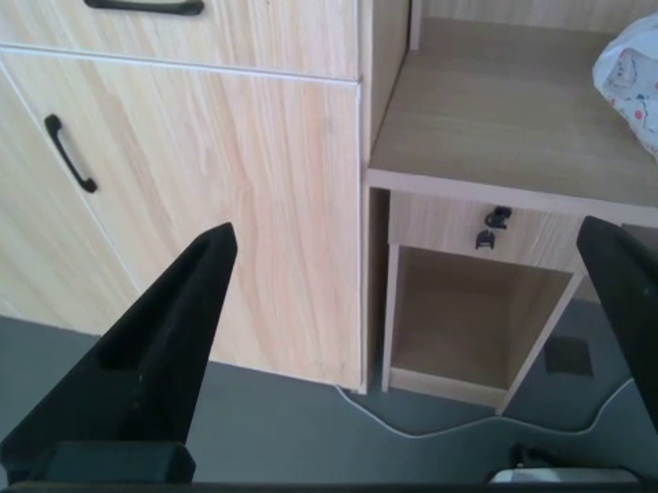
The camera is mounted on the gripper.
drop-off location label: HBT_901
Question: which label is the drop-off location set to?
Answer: HBT_901

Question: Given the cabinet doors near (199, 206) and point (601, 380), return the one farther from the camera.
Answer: point (601, 380)

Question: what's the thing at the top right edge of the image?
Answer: It's a white bag or wrapped bundle with a small colorful print, partly cut off by the frame.

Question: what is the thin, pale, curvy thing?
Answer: It's a cable lying across the grey floor.

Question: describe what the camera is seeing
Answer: A wrist or gripper camera view with dark gripper fingers in front of light wood cabinets and a desk-like unit with a small drawer and an open compartment, above a grey floor.

